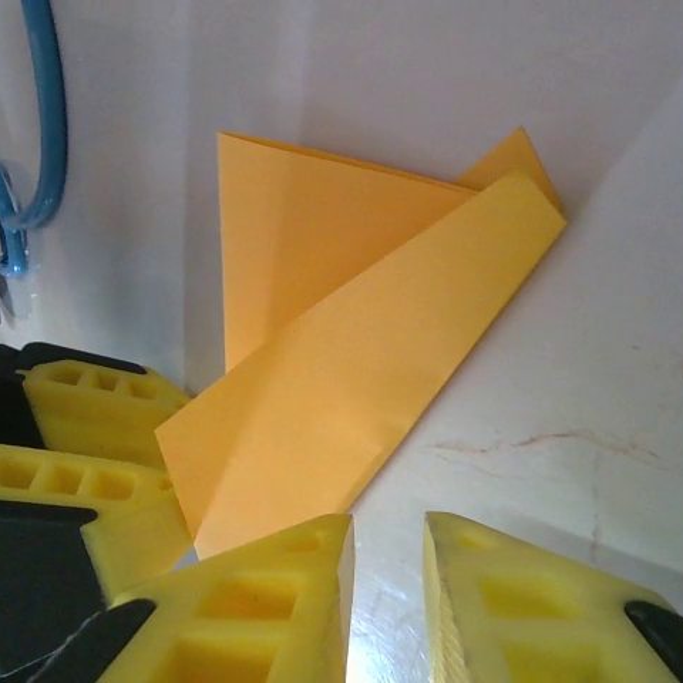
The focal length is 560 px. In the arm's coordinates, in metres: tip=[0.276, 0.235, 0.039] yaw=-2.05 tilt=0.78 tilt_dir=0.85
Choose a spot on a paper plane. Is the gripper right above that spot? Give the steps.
Paper plane: pixel (356, 342)
Going straight down, the gripper lands at: (484, 479)
Gap right in the image ~ -0.026 m
Gap up in the image ~ 0.025 m
Image right, in the arm's axes = (cos(yaw), sin(yaw)) = (cos(-2.05), sin(-2.05)) = (-0.461, -0.887)
Image up, in the arm's axes = (-sin(yaw), cos(yaw)) = (0.887, -0.461)
Move = gap right * image right + gap up * image up = -0.026 * (-0.461, -0.887) + 0.025 * (0.887, -0.461) = (0.034, 0.012) m
Target = tip + move = (0.276, 0.235) + (0.034, 0.012) = (0.310, 0.247) m
Distance to move = sqrt(0.034**2 + 0.012**2) = 0.036 m
Lined up (within 0.02 m)? 0.036 >= 0.02, so no
